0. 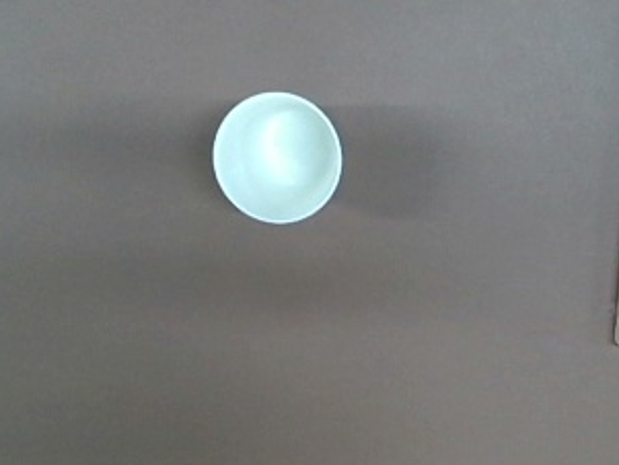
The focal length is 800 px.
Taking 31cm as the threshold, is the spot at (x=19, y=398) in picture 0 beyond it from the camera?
yep
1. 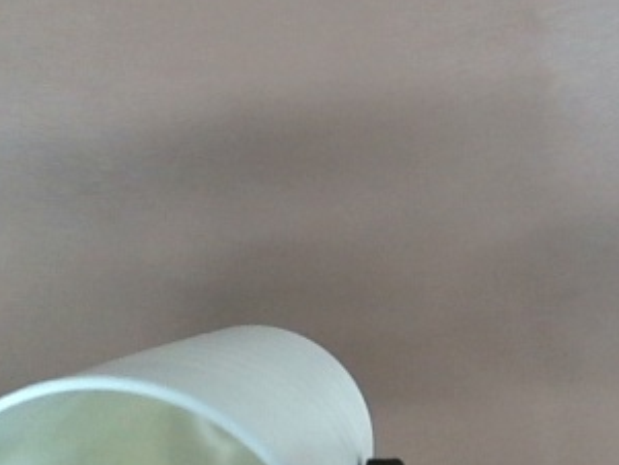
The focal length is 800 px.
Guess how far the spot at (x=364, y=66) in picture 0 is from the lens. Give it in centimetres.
roughly 53cm
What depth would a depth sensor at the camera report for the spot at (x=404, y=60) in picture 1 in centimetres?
roughly 29cm
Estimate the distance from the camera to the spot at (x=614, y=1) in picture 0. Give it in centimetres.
roughly 50cm
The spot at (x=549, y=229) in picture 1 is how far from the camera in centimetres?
roughly 29cm
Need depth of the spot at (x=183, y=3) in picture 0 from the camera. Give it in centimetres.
roughly 54cm
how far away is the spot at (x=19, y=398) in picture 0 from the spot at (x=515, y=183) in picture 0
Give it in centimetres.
roughly 39cm
